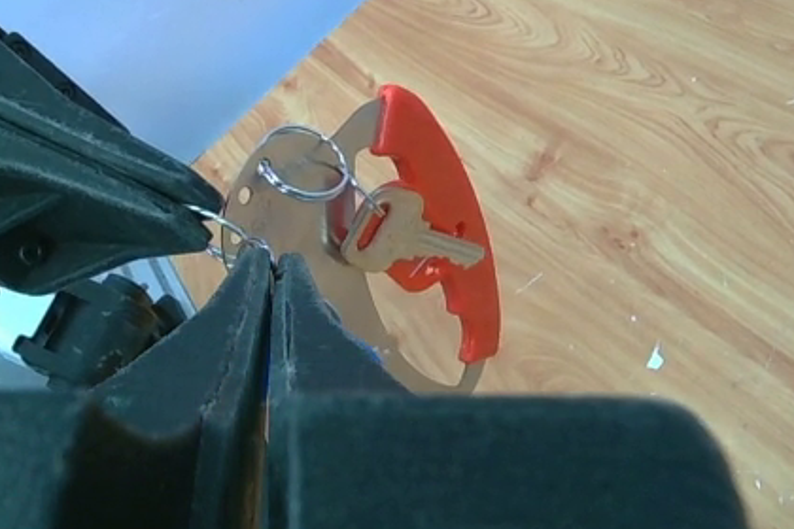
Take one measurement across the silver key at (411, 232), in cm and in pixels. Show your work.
True size ≈ 2.0 cm
Edges: (410, 190), (413, 258)
Size in the image = sqrt((413 - 410)^2 + (258 - 190)^2) = 68 px
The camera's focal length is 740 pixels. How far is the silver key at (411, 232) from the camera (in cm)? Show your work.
Depth = focal length * true size / size in the image = 740 * 2.0 / 68 = 21.8 cm
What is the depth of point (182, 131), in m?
0.835
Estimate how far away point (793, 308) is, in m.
0.394
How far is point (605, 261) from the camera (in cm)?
46.9
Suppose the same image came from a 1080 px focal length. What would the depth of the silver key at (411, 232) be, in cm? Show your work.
Depth = focal length * true size / size in the image = 1080 * 2.0 / 68 = 31.8 cm
